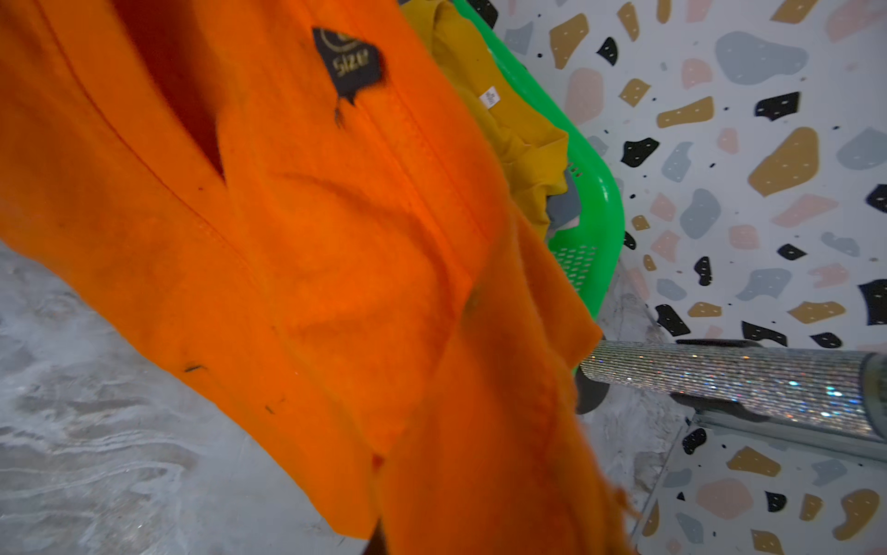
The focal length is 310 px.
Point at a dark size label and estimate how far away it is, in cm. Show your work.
Position in the image: (349, 56)
Opposite edges: (327, 69), (375, 46)
Span in the image = √((375 − 327)² + (69 − 46)²) = 53 px
Real span ≈ 1.9 cm
Depth = focal length × real span / span in the image = 310 × 1.9 / 53 = 11.1 cm
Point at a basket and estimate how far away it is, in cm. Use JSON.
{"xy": [586, 247], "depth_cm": 32.7}
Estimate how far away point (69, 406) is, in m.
0.213
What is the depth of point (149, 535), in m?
0.219
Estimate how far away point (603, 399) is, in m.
0.382
